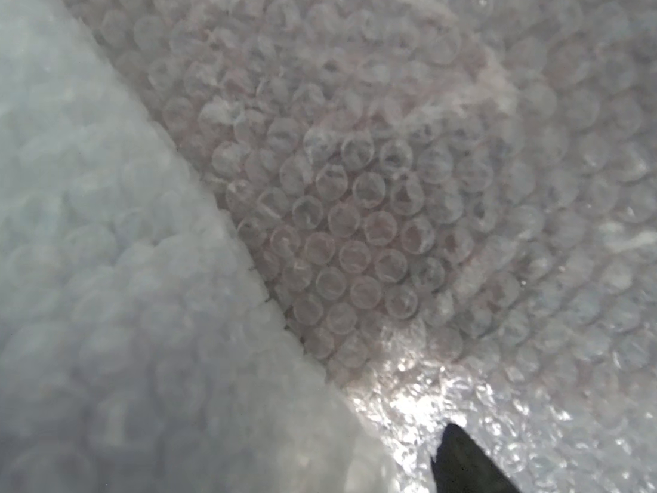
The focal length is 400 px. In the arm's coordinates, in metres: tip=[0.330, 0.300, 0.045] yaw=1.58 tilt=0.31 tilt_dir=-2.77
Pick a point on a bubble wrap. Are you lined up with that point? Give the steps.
Bubble wrap: pixel (511, 90)
Where the gripper would land: (309, 376)
Error right in the picture ≈ 0.051 m
Error up in the picture ≈ 0.078 m
Picture right, in the arm's axes = (cos(yaw), sin(yaw)) = (cos(1.58), sin(1.58)) = (-0.009, 1.000)
Picture up, in the arm's axes = (-sin(yaw), cos(yaw)) = (-1.000, -0.009)
Move = error right × picture right + error up × picture up = 0.051 × (-0.009, 1.000) + 0.078 × (-1.000, -0.009) = (-0.078, 0.050) m
New position = tip + move = (0.330, 0.300) + (-0.078, 0.050) = (0.252, 0.350) m
Length of the move = √((-0.078)² + 0.050²) = 0.093 m
Lined up (within 0.02 m)? 0.093 ≥ 0.02, so no
